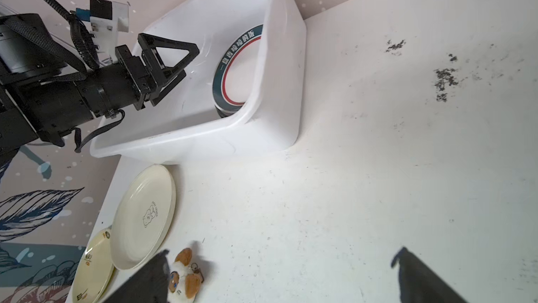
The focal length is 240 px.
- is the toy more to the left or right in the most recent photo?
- left
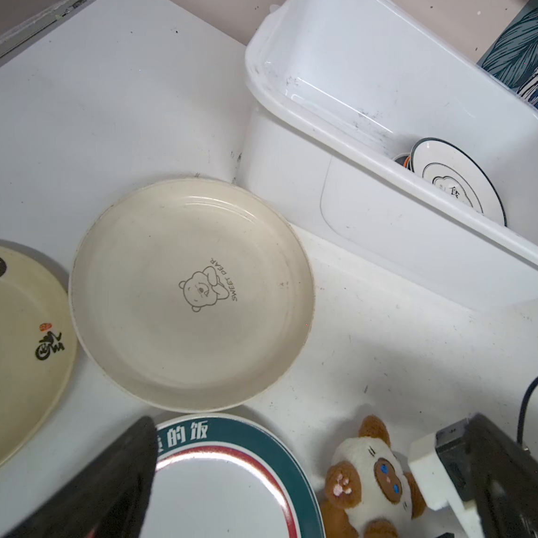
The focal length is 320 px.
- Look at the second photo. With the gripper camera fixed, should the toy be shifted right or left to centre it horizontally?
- left
